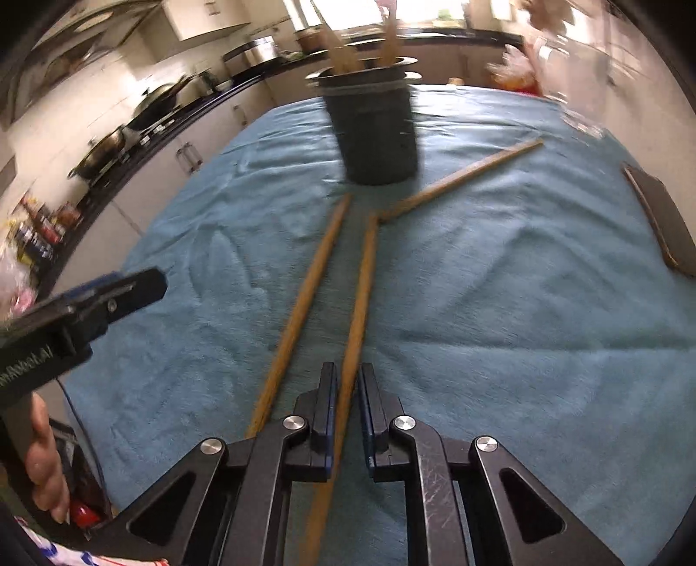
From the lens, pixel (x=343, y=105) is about 15.3 cm away.
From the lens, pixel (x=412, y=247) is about 16.6 cm away.
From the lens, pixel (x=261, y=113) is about 121.0 cm away.
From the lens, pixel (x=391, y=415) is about 8.5 cm away.
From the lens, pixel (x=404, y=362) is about 12.9 cm away.
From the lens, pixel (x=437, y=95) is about 32.3 cm away.
